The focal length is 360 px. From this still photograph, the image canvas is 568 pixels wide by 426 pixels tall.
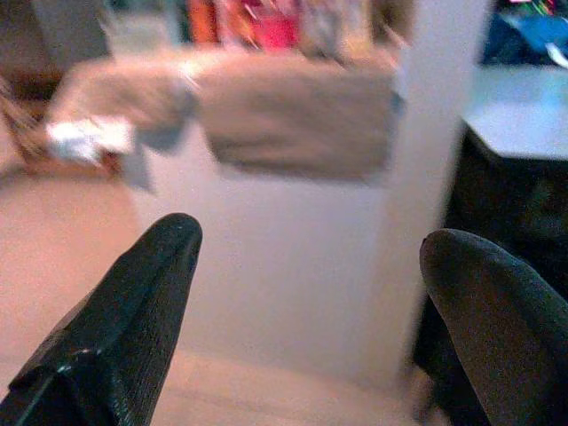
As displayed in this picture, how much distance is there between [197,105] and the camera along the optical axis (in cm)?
60.0

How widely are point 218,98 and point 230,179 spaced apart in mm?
159

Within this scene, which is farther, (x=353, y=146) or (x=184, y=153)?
(x=184, y=153)

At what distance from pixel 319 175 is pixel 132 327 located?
1.953 ft

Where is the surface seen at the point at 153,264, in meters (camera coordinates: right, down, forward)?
(-0.028, 0.011, 0.074)

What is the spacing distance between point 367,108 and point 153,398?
54.6cm

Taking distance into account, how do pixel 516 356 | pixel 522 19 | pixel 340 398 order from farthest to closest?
1. pixel 522 19
2. pixel 340 398
3. pixel 516 356

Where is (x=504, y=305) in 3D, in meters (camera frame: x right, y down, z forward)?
(0.043, 0.019, 0.071)

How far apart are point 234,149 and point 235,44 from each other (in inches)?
18.31

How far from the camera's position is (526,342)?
6.5 centimetres

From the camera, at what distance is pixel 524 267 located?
0.246 feet

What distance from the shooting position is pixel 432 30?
19.28 inches

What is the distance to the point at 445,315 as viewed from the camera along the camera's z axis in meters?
0.094

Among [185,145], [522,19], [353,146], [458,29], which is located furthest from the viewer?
[522,19]

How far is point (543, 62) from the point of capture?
40.13 inches

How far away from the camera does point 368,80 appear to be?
538mm

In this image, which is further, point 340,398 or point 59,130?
point 340,398

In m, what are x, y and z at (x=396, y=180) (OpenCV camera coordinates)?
(0.184, -0.052, 0.618)

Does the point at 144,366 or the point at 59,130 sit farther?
the point at 59,130

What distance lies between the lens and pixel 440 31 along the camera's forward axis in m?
0.488

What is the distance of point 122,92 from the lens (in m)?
0.615

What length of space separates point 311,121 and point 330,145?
0.051 meters

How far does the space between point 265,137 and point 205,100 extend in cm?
11.5
